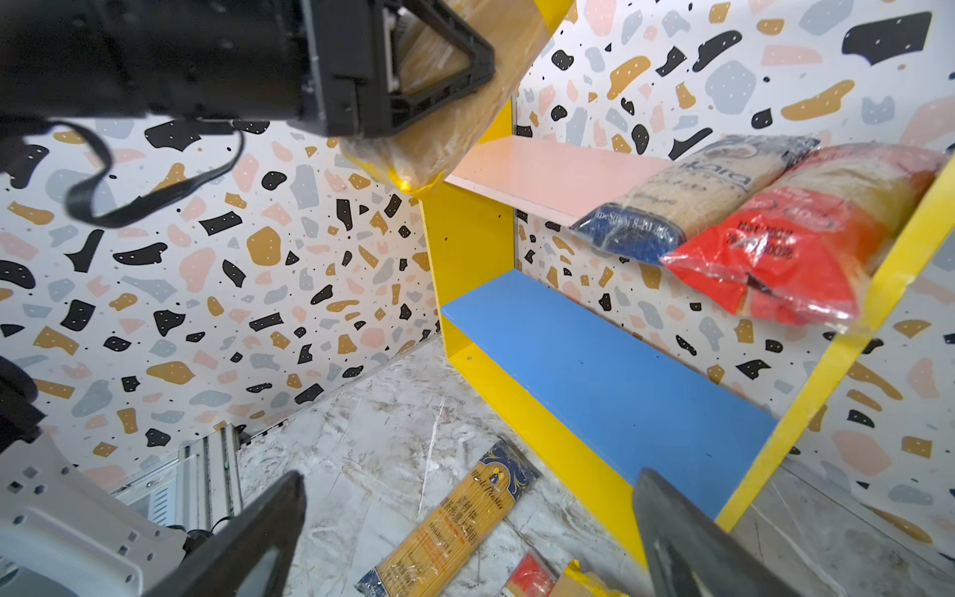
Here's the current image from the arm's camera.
<question>Is the gripper to the left of the bag at (638,227) in the image? (yes/no)</question>
<answer>Yes.</answer>
<question>Guess how far the bag at (638,227) is from the lens. (Unit: cm) Answer in a sentence.</question>
<answer>The estimated depth of the bag at (638,227) from the camera is 22.3 cm.</answer>
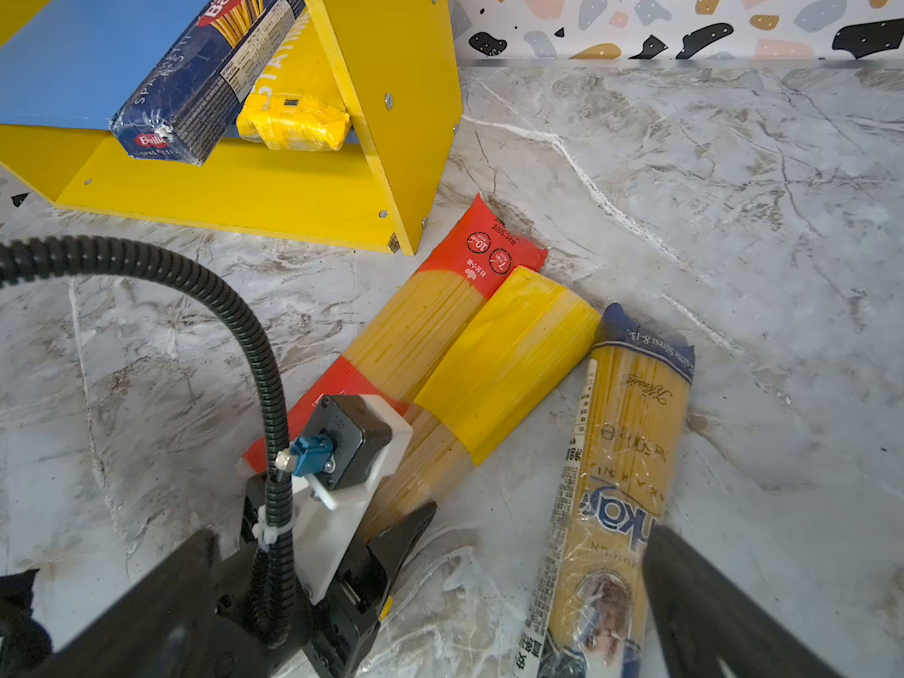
<question>Is the gripper to the left of the yellow-topped bag at (295,116) in the image? (yes/no)</question>
<answer>No.</answer>
<question>Guess how far the yellow-topped bag at (295,116) is from the lens. (Unit: cm) Answer in a sentence.</question>
<answer>The estimated depth of the yellow-topped bag at (295,116) from the camera is 27.8 cm.</answer>
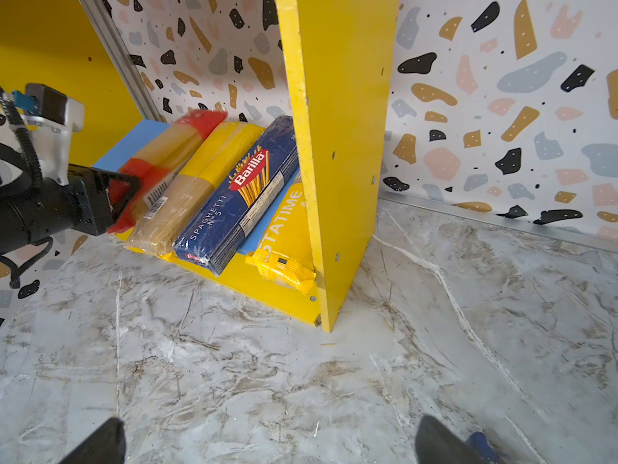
<question>Is the gripper to the left of the yellow-topped bag at (164,222) in the image? (yes/no)</question>
<answer>No.</answer>
<question>Guess how far the yellow-topped bag at (164,222) is from the lens. (Unit: cm) Answer in a sentence.</question>
<answer>The estimated depth of the yellow-topped bag at (164,222) from the camera is 38.7 cm.</answer>
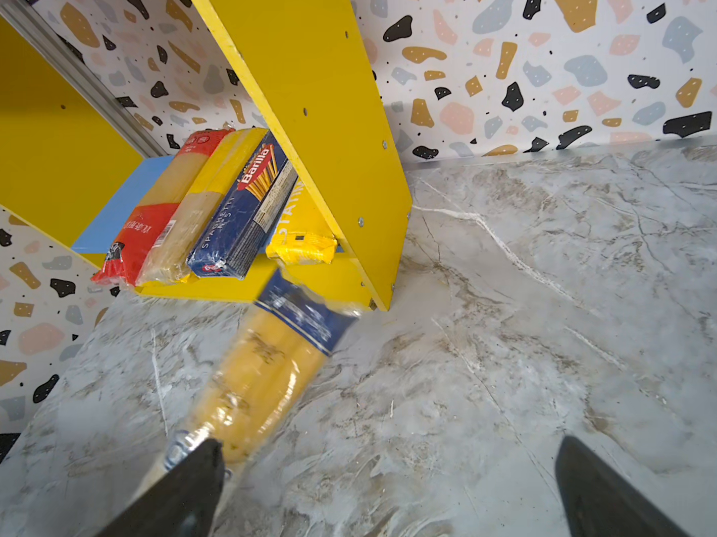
<question>Is the gripper to the left of the yellow-topped bag at (302,242) in the image? (yes/no)</question>
<answer>No.</answer>
<question>Guess how far the yellow-topped bag at (302,242) is from the lens. (Unit: cm) Answer in a sentence.</question>
<answer>The estimated depth of the yellow-topped bag at (302,242) from the camera is 34.6 cm.</answer>
